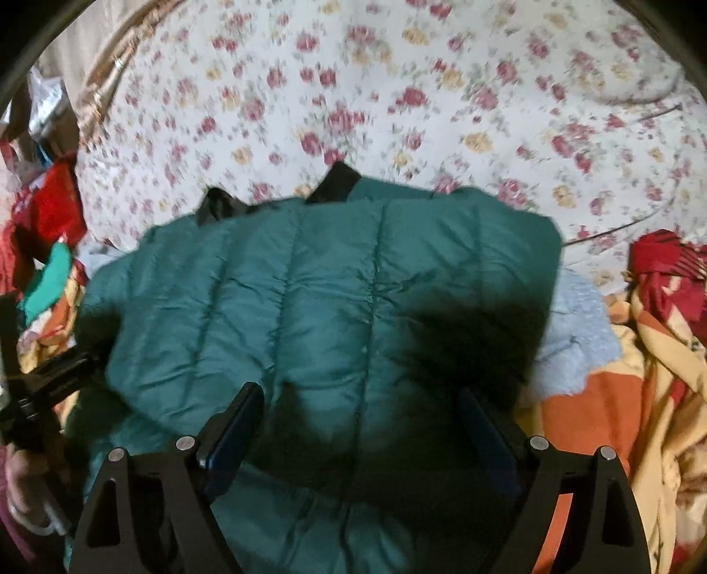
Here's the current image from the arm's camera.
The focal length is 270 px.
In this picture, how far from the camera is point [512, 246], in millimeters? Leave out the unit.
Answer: 123
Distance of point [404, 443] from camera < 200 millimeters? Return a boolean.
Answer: true
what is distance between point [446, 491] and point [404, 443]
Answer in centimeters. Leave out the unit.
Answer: 3.2
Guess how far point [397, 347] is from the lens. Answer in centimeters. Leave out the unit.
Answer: 11.9
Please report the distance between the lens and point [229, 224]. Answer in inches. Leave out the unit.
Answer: 7.2
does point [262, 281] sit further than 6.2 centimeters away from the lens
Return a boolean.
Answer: true
